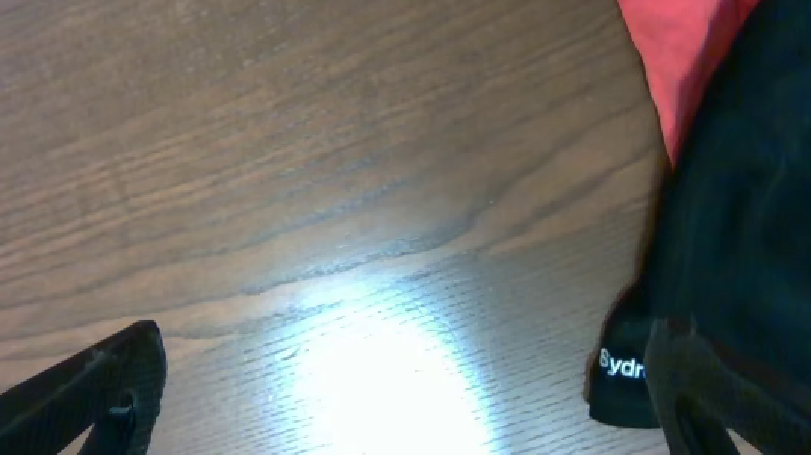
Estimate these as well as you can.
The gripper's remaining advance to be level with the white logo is 4.6 in.
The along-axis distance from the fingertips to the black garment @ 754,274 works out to 4.9 in.
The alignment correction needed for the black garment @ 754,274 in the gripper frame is 6.7 in to the right and 2.6 in down.
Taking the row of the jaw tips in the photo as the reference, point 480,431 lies below it.
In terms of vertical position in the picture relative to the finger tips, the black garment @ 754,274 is further up.
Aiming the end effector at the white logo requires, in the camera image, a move down.
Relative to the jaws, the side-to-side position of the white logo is 4.6 in to the right.
